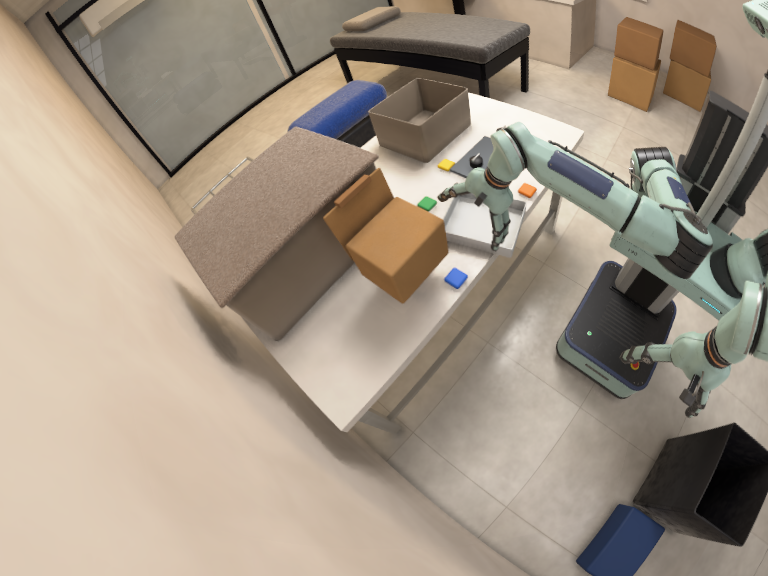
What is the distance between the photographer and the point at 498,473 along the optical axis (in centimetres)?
133.2

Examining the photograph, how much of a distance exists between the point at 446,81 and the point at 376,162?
2423 millimetres

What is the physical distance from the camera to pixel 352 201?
0.88 metres

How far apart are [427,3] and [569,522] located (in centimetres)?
529.6

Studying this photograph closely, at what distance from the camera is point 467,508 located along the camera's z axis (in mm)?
1284

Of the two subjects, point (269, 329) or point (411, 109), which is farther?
point (411, 109)

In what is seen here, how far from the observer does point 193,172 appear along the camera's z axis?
3.47m

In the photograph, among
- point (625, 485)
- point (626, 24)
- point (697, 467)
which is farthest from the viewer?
point (626, 24)

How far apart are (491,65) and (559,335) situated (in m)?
2.00

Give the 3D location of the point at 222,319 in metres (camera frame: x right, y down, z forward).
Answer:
(-0.720, 0.140, 1.361)

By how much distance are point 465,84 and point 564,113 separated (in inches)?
42.96

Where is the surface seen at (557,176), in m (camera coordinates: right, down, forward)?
(0.288, -0.185, 0.480)

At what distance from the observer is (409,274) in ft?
2.89

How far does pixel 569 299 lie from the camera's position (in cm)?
165.1

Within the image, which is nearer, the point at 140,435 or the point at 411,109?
the point at 140,435

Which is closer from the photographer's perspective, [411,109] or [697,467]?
[697,467]

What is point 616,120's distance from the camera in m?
2.25

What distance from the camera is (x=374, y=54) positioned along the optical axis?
2.60 metres

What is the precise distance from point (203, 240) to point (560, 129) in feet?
5.11

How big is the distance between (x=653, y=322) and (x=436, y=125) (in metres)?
1.35

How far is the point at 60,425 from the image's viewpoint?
0.21 metres

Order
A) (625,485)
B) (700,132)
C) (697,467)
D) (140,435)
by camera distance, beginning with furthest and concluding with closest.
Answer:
(625,485)
(697,467)
(700,132)
(140,435)

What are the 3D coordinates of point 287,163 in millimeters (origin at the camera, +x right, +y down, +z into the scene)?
(-331, -427, 1055)
